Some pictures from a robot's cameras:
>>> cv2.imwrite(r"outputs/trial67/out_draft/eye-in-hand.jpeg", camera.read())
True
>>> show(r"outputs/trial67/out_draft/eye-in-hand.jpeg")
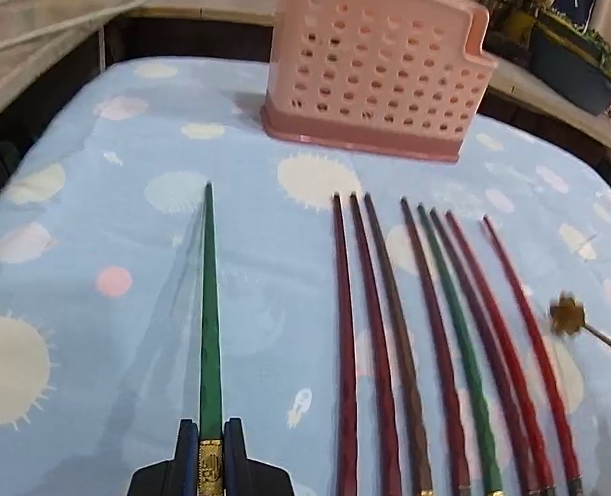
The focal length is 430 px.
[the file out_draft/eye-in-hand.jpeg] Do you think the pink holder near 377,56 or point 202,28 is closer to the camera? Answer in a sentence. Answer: Out of the pink holder near 377,56 and point 202,28, closest to the camera is the pink holder near 377,56.
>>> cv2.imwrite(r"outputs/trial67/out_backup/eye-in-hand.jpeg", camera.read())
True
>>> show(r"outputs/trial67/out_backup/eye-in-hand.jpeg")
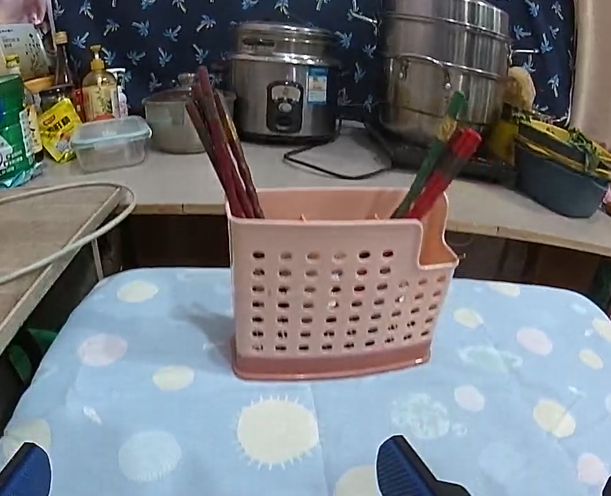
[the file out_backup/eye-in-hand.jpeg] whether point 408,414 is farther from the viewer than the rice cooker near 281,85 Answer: no
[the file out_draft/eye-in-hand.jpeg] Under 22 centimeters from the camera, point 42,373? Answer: yes
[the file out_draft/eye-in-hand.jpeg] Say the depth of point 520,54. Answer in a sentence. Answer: The camera's distance to point 520,54 comes out to 75.8 centimeters.
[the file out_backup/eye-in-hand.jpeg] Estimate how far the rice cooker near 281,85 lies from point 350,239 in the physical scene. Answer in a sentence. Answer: As the crow flies, point 350,239 to the rice cooker near 281,85 is 60.3 centimeters.
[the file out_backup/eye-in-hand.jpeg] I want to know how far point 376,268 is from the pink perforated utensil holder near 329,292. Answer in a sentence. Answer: Point 376,268 and the pink perforated utensil holder near 329,292 sit about 3.9 centimeters from each other.
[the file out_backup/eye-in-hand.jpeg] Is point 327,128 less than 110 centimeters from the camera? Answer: yes
